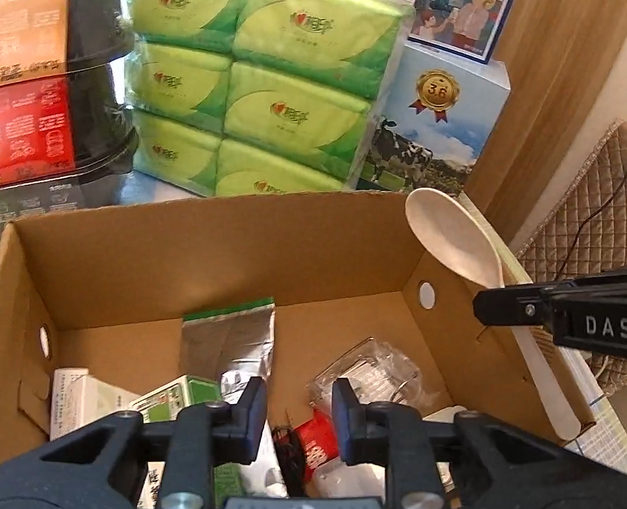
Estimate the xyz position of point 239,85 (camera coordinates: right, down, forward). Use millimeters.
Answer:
(-65, -154, 344)

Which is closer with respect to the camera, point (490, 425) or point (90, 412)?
point (490, 425)

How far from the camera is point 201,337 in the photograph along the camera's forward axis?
1.011ft

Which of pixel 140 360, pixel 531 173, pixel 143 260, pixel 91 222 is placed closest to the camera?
pixel 91 222

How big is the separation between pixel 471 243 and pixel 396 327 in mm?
192

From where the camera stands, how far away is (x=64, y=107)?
278mm

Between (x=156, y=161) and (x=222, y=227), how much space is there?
21.7cm

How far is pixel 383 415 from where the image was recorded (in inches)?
3.76

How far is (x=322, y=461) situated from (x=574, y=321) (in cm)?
19.8

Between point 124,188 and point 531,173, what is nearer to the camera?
point 124,188

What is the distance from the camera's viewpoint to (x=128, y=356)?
0.30 m

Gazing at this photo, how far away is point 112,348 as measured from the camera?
0.979ft

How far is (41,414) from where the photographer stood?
0.659 feet

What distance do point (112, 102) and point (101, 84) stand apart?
27mm

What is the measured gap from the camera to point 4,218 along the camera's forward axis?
315mm

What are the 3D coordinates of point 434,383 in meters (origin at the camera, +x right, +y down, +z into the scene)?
(0.110, 0.114, 0.346)

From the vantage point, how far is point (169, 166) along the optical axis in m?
0.43

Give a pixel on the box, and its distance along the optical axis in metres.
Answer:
(212, 245), 0.282 metres
